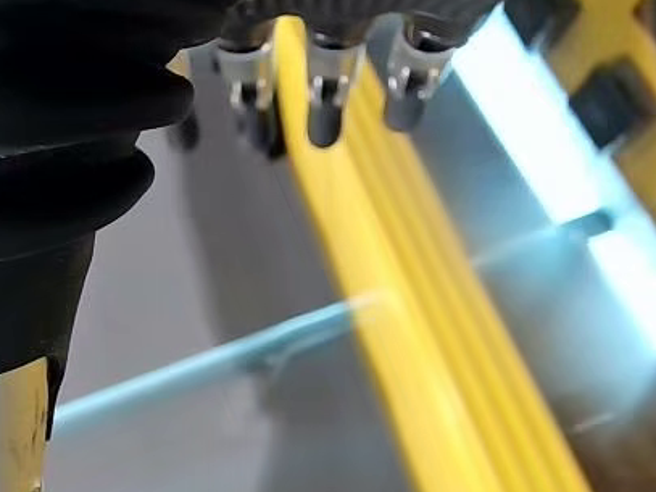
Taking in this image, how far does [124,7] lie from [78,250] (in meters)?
0.035

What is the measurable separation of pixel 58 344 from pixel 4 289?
0.058ft

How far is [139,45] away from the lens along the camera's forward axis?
5.6cm

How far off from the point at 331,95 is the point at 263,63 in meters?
0.030

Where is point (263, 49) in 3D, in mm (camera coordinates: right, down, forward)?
(-21, -64, 155)

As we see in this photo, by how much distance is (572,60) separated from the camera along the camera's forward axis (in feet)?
2.614

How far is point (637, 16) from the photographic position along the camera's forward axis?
0.660 meters

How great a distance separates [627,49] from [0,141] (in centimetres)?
81.9

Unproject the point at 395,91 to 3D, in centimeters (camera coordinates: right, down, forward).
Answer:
(2.4, -5.6, 17.9)

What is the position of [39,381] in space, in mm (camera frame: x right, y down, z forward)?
(-45, 21, 73)

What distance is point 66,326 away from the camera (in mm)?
74

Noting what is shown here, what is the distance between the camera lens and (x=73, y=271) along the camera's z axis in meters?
0.069

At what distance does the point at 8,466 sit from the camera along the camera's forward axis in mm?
75

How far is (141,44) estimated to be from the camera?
0.183 feet

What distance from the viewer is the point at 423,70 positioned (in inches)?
6.61

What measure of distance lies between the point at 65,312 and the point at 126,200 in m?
0.020

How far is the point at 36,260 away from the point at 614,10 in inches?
32.09

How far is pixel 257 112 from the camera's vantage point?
0.572 feet
